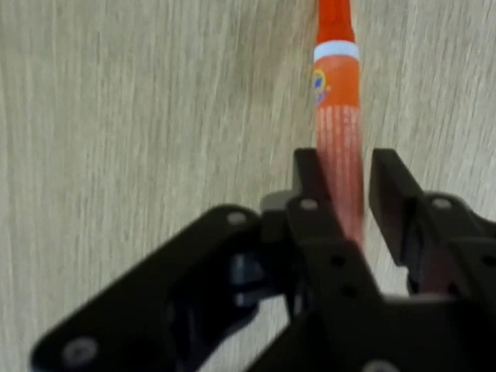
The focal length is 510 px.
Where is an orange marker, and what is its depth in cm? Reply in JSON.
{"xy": [334, 76], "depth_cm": 16.9}
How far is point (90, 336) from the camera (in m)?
0.085
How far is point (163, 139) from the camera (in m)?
0.203
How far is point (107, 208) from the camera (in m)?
0.211
